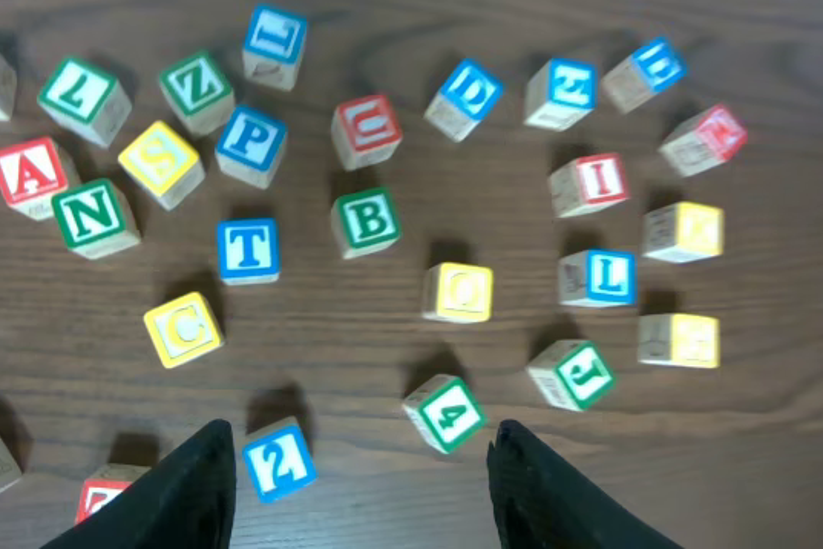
Prompt: Looking at the image, is the blue cube at (x=249, y=243) situated on the gripper's left or right?
Response: left

Prompt: Tell me how much farther the gripper must advance to line up with the blue cube at (x=249, y=243).
Response: approx. 168 millimetres

